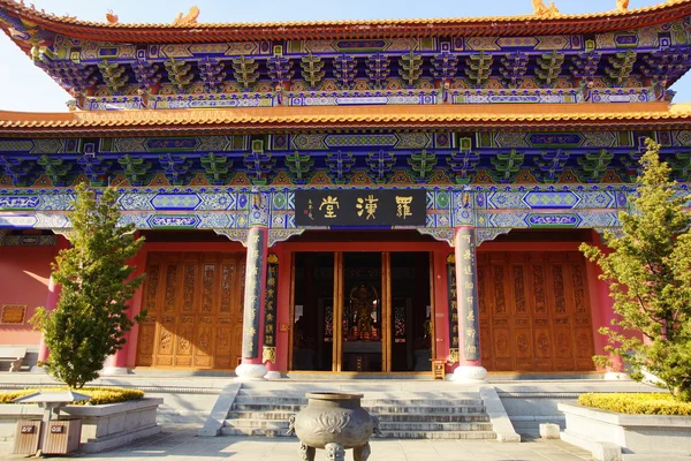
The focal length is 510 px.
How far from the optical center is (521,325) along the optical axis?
1145cm

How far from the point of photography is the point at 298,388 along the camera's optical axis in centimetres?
880

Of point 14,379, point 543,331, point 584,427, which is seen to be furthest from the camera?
point 543,331

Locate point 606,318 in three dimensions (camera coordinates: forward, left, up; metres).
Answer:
(10.88, -5.61, -1.89)

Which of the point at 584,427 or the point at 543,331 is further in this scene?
the point at 543,331

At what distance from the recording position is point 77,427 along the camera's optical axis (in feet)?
20.7

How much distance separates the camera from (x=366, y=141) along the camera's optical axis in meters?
10.1

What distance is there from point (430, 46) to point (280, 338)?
25.3 feet

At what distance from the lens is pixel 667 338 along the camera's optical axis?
6598mm

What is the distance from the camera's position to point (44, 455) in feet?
20.1

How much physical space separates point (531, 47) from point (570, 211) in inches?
175

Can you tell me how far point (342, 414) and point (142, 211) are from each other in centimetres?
713

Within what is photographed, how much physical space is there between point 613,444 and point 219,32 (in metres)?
11.3

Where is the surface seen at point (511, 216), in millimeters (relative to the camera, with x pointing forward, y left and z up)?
(10078, -3313, 287)

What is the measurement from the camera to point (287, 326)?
11.3 meters

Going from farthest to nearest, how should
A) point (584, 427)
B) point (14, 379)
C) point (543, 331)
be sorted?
point (543, 331) > point (14, 379) > point (584, 427)

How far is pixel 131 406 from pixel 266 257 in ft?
13.4

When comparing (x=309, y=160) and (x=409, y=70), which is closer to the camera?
(x=309, y=160)

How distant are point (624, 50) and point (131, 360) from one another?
13.4 metres

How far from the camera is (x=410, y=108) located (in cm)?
1180

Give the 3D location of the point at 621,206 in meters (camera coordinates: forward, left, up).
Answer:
(10.02, -5.46, 0.47)

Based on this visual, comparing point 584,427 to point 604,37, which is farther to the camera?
point 604,37

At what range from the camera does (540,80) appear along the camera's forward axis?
12.3 meters
